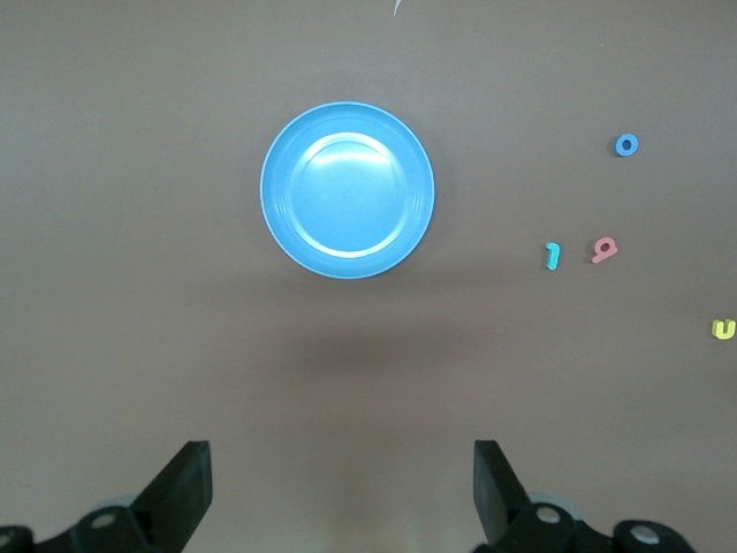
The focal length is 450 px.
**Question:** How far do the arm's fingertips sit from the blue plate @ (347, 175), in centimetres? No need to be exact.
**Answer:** roughly 40cm

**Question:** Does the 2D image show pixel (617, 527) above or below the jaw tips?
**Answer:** below

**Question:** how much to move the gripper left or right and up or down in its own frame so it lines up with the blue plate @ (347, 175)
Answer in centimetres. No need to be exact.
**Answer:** left by 2cm, then up by 15cm

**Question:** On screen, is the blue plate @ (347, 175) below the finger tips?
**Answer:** no

